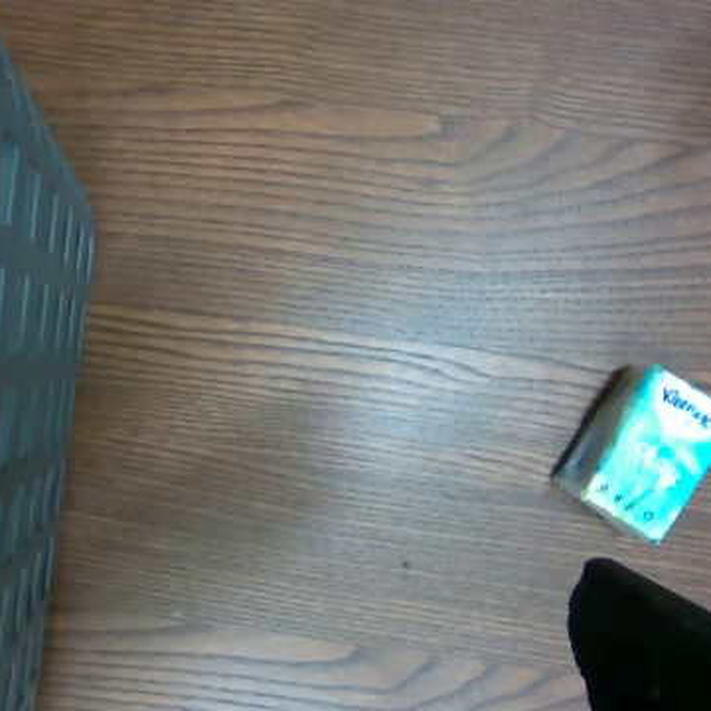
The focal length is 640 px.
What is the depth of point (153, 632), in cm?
33.9
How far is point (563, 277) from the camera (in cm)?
33.8
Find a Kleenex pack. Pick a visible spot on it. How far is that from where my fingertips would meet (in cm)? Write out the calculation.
Where the fingertips would meet: at (260, 584), depth ≈ 9.5 cm
Kleenex pack: at (648, 447), depth ≈ 30.6 cm
Ahead = object depth - fingertip depth = 30.6 - 9.5 = 21.1 cm
Right of the fingertips ≈ 18.4 cm
Down from the fingertips ≈ 1.0 cm
Straight-line distance = √(ahead² + right² + down²) = √(21.1² + 18.4² + 1.0²) = 28.0 cm
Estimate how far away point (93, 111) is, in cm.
34.7
